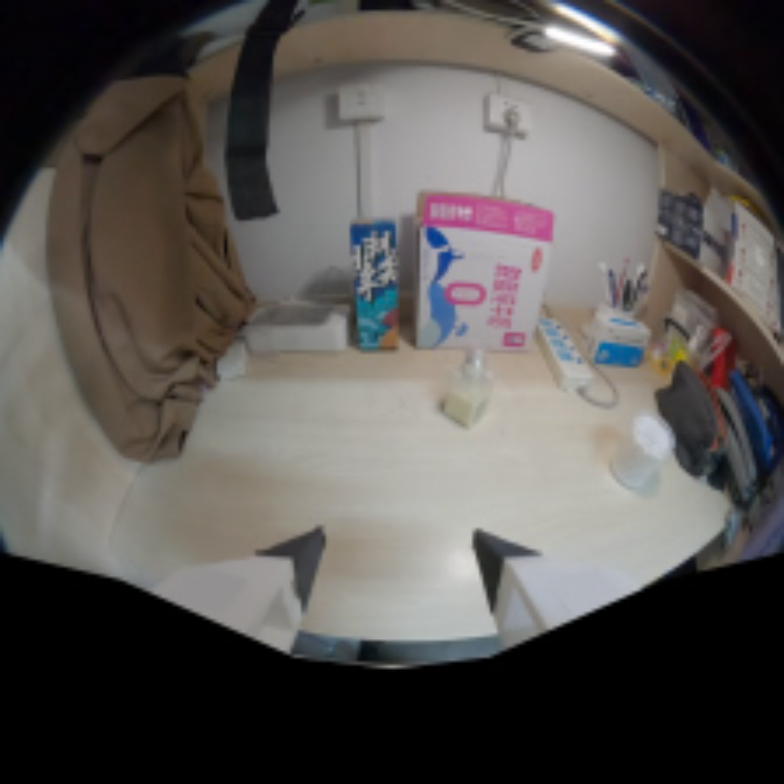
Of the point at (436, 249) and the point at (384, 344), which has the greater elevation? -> The point at (436, 249) is higher.
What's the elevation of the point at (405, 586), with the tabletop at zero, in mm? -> Its height is 0 mm.
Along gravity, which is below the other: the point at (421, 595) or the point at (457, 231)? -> The point at (421, 595) is lower.
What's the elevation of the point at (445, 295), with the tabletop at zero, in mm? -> Its height is 111 mm.
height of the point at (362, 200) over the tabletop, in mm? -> Its height is 257 mm.
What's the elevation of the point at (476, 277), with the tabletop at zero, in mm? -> Its height is 148 mm.
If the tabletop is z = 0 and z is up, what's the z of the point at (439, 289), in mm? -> Its height is 122 mm.
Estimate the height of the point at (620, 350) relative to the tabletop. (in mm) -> Its height is 42 mm.
